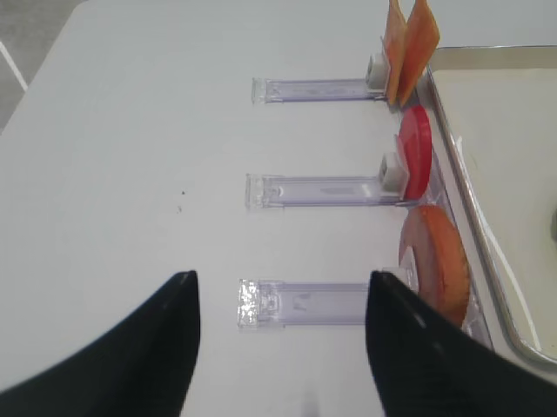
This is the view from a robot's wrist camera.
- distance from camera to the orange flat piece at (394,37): 436 millimeters
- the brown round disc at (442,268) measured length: 79 millimeters
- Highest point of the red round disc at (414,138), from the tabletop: 78 millimeters
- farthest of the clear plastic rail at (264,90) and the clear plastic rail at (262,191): The clear plastic rail at (264,90)
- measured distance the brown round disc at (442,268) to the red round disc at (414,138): 134 millimeters
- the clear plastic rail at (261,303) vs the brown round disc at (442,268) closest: The brown round disc
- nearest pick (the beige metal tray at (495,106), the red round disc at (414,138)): The red round disc
